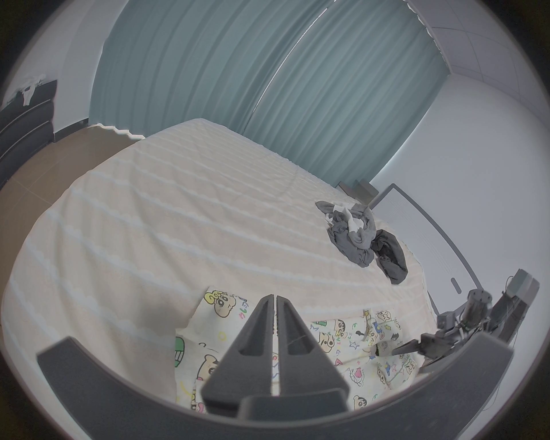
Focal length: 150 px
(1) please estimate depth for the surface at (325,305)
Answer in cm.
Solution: Depth: 30.2 cm.
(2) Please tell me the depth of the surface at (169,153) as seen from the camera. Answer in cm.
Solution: It's 40.1 cm away.
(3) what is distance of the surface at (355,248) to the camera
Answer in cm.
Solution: Looks like 50.9 cm.
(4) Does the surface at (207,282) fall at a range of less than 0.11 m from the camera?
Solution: No
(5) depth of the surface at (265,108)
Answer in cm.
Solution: It's roughly 108.2 cm from the lens.
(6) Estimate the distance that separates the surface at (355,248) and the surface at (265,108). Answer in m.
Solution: Around 1.263 m.
